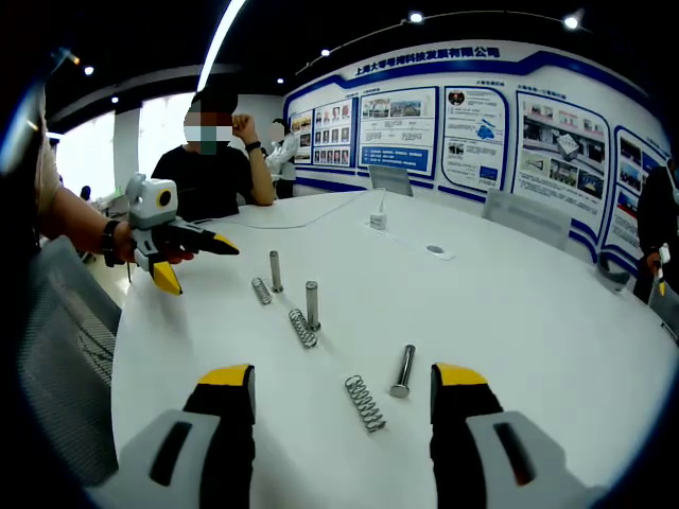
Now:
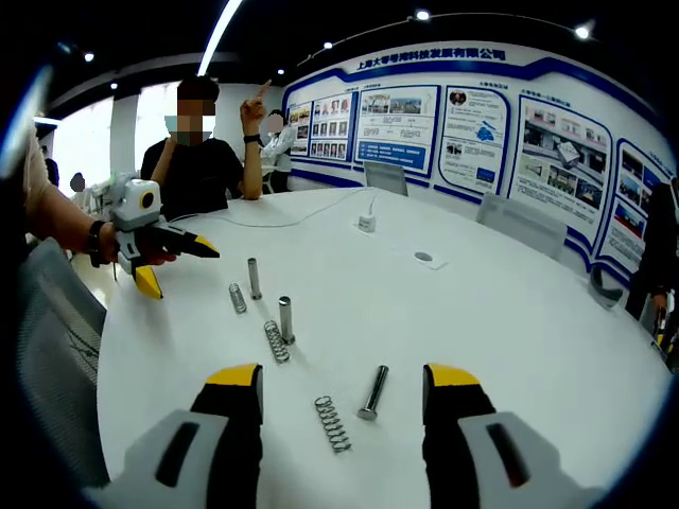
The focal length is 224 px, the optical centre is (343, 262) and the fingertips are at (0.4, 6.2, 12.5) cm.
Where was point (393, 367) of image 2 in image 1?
[418, 347]
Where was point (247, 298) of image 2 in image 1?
[270, 291]
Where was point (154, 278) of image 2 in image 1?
[173, 274]
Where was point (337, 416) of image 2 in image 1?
[370, 394]
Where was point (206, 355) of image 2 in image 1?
[226, 348]
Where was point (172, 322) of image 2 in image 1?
[189, 320]
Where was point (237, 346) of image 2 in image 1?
[260, 336]
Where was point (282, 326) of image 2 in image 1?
[308, 313]
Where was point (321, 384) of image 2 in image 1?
[348, 366]
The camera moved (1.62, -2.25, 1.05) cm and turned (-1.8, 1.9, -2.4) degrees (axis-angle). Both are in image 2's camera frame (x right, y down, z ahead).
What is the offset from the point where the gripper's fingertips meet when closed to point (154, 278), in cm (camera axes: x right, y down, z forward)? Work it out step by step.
In image 1: (173, 274)
Lens distortion: too large to triangulate
Depth ≈ 18.7 cm
Right of the camera ≈ -21.5 cm
Down from the camera ≈ 1.8 cm
From the fingertips = (right, down, depth) - fingertips = (-21.5, 1.8, 18.7) - (0.4, 6.2, 12.5) = (-21.9, -4.4, 6.2) cm
Would the fingertips close on that exact spot? no
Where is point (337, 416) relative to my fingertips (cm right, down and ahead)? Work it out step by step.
In image 1: (370, 394)
Lens distortion: too large to triangulate
Depth ≈ 15.9 cm
Right of the camera ≈ -0.5 cm
Down from the camera ≈ 13.1 cm
From the fingertips = (right, down, depth) - fingertips = (-0.5, 13.1, 15.9) - (0.4, 6.2, 12.5) = (-0.9, 6.9, 3.4) cm
Would the fingertips close on that exact spot? no
